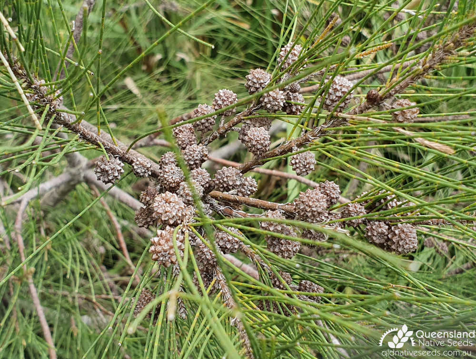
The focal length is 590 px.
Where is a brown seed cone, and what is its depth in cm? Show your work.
Position in the image: (164, 248)
Opposite edges: (161, 229), (167, 266)
Apparent size = √((167 - 161)² + (266 - 229)²) = 37 px
Real size ≈ 1.4 cm
Depth = focal length × real size / apparent size = 590 × 1.4 / 37 = 22.3 cm
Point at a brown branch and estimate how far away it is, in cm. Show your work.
Position in the image: (252, 202)
Opposite edges: (208, 194), (293, 210)
Apparent size = √((293 - 208)² + (210 - 194)²) = 86 px
Real size ≈ 3.7 cm
Depth = focal length × real size / apparent size = 590 × 3.7 / 86 = 25.4 cm
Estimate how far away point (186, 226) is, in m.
0.23
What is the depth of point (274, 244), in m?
0.25
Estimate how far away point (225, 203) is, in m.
0.27
